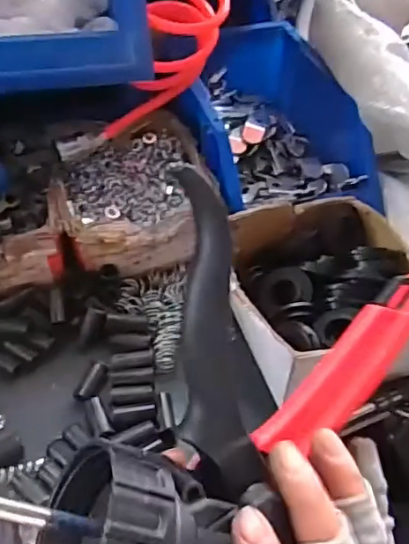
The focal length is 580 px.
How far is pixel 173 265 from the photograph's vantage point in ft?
1.72

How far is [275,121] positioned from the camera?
2.116ft

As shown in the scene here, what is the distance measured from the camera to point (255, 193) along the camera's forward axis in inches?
23.35

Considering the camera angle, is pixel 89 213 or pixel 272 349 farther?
pixel 89 213

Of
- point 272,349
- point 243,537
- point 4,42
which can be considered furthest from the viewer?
point 4,42

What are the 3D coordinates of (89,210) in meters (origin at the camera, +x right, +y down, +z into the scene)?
(-0.105, -0.056, 0.530)

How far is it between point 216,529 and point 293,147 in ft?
1.54

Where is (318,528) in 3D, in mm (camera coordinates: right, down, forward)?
(46, 104, 232)

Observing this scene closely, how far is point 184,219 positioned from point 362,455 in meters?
0.27

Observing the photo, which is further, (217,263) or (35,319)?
(35,319)

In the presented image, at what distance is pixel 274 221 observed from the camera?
1.624 ft

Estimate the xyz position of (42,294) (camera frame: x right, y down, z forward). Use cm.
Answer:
(-14.0, 2.0, 49.9)

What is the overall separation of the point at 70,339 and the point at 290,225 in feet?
0.68

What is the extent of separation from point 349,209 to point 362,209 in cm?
1.3

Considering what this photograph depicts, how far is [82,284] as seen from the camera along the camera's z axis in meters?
0.50

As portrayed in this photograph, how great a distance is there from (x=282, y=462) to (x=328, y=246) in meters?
0.29

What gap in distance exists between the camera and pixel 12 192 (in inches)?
20.66

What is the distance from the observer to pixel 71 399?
0.45 meters

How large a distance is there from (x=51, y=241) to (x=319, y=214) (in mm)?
226

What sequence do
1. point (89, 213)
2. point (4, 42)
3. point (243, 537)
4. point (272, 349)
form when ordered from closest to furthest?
1. point (243, 537)
2. point (272, 349)
3. point (4, 42)
4. point (89, 213)

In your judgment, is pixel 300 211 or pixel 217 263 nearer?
pixel 217 263

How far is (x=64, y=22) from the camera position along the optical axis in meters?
0.52

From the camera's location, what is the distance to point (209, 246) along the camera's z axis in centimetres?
24.0
